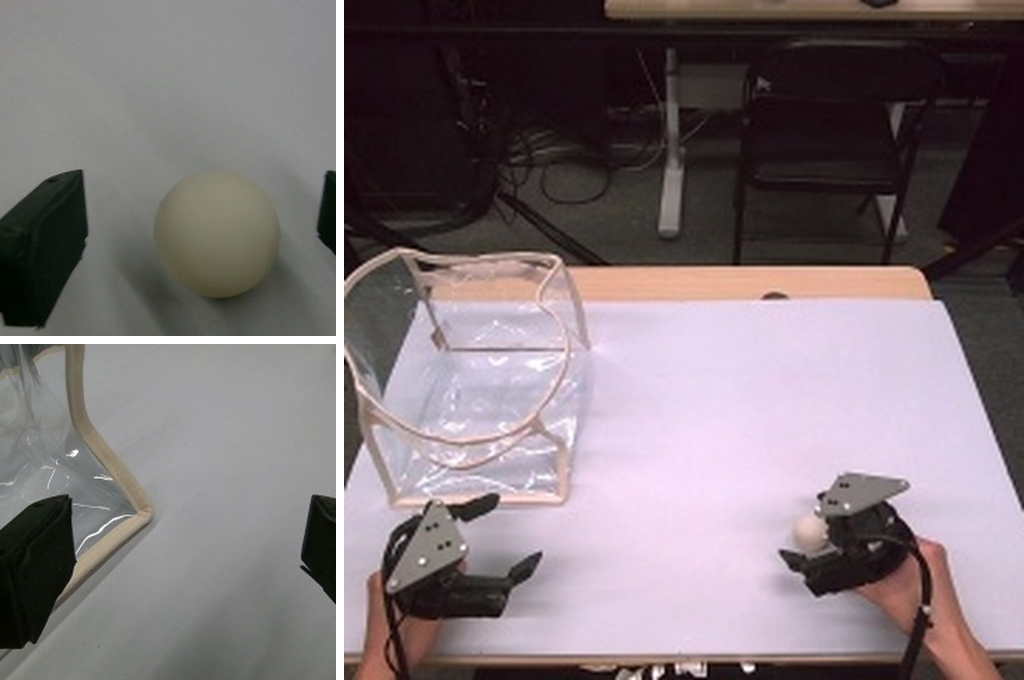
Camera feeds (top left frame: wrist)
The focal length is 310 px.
Determine whether the ball located at [218, 232] is narrower than 7 cm. True or false?
true

What's the depth to the ball located at [218, 232]?
8.5 cm

